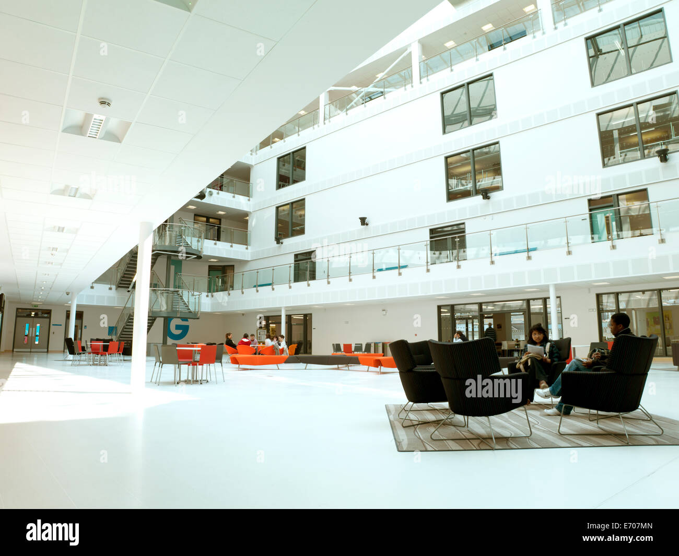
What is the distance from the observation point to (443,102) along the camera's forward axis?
17031 millimetres

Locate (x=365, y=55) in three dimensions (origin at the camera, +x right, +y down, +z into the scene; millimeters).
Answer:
(203, -1750, 3572)

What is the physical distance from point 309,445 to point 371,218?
15.0 meters

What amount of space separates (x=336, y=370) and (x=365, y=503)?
1152cm

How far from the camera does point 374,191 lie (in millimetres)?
18594

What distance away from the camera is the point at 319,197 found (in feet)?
68.6

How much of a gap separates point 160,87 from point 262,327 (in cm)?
1934

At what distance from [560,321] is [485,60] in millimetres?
9351

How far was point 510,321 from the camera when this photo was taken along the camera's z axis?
15.0 metres

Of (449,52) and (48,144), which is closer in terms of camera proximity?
(48,144)

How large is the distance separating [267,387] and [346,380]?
2271mm

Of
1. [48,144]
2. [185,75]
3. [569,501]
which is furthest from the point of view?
[48,144]

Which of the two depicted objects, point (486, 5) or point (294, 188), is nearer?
point (486, 5)

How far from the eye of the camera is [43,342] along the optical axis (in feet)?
80.9

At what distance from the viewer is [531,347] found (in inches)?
234

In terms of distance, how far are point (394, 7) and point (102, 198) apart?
18.1 feet

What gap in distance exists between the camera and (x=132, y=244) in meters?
10.2

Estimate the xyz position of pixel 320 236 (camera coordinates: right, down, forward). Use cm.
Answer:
(-83, -187, 2038)

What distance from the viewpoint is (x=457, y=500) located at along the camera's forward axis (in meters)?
2.61

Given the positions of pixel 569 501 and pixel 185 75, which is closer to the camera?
pixel 569 501

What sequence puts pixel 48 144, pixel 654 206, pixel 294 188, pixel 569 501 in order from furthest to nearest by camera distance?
pixel 294 188 → pixel 654 206 → pixel 48 144 → pixel 569 501

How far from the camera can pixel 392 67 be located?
20406 mm

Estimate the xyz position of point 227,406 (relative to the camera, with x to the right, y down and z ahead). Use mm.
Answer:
(-1553, 1789, 6340)
